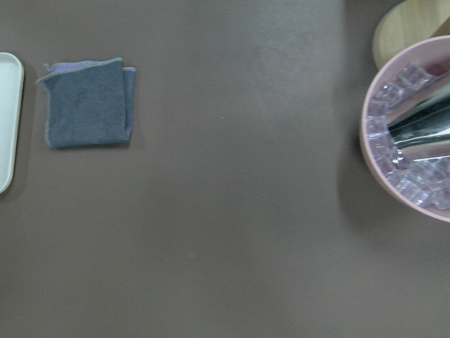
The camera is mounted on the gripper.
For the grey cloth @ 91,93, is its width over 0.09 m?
yes
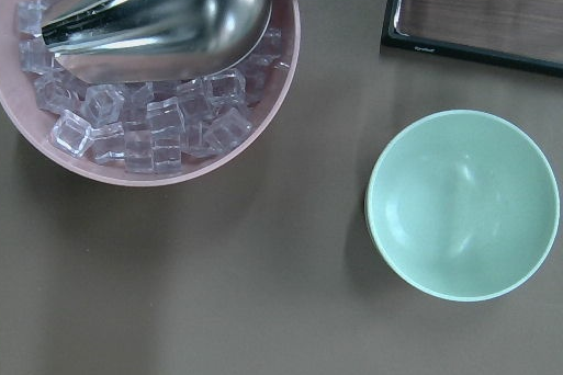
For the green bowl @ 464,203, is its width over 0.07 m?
yes
